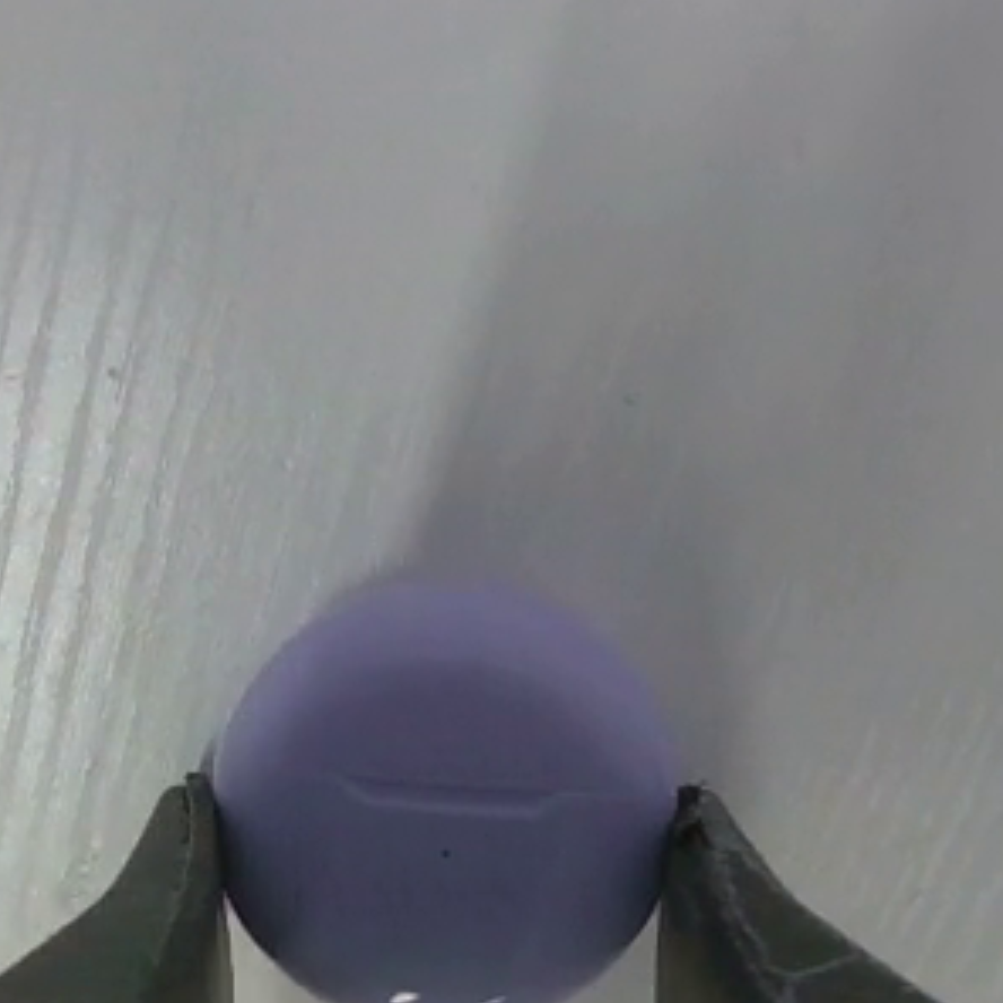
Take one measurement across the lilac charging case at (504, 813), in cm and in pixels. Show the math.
Physical size ~ 4.6 cm
Edge pixels: (216, 788), (665, 827)
Apparent size = sqrt((665 - 216)**2 + (827 - 788)**2) = 451 px
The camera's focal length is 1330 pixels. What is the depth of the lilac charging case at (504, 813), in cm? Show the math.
Distance from the camera = focal length * physical size / apparent size = 1330 * 4.6 / 451 = 13.6 cm
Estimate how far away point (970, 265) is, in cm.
13.7
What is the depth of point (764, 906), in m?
0.107
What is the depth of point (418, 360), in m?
0.139
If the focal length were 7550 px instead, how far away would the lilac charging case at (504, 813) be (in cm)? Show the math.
Distance from the camera = focal length * physical size / apparent size = 7550 * 4.6 / 451 = 77.0 cm
